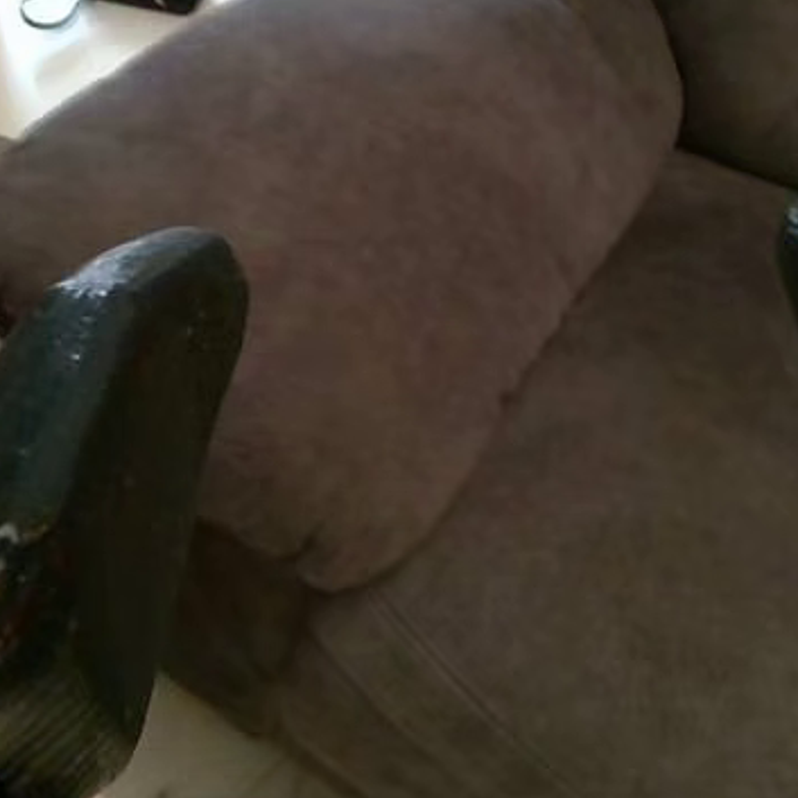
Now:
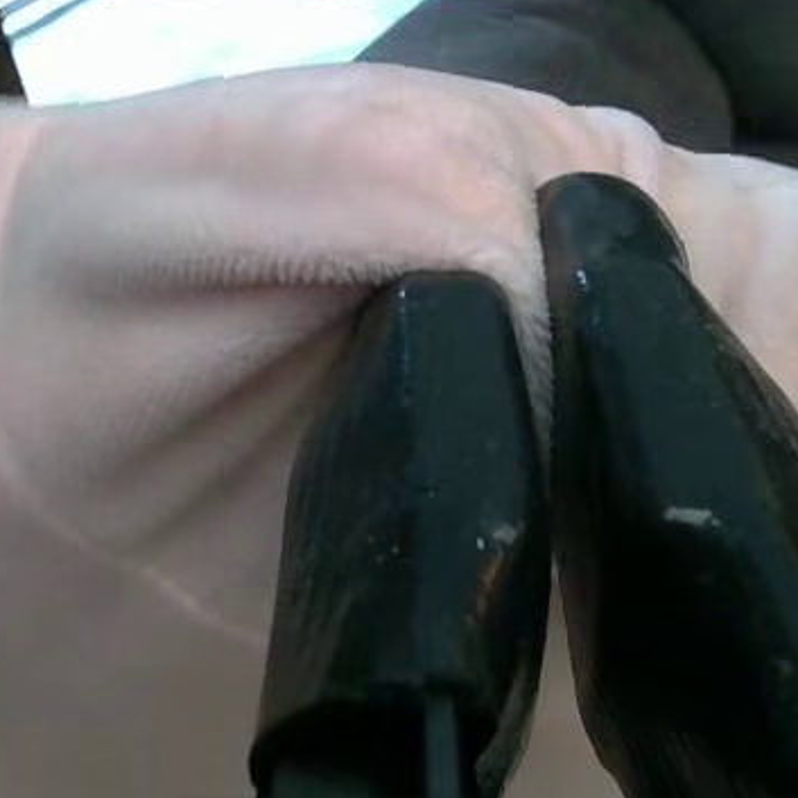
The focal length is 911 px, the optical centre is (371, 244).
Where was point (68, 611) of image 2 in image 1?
out of view
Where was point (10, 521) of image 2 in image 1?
out of view
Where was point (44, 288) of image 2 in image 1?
out of view
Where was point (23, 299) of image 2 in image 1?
out of view
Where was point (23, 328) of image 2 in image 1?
out of view
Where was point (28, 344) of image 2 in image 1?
out of view
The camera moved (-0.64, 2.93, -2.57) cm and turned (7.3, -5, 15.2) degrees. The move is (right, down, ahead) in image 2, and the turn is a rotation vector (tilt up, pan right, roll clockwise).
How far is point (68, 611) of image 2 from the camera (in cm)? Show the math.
Match in image 1: out of view, so can't triangulate
Depth ≈ 9.7 cm
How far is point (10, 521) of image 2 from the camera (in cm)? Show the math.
Match in image 1: out of view, so can't triangulate
Depth ≈ 9.3 cm
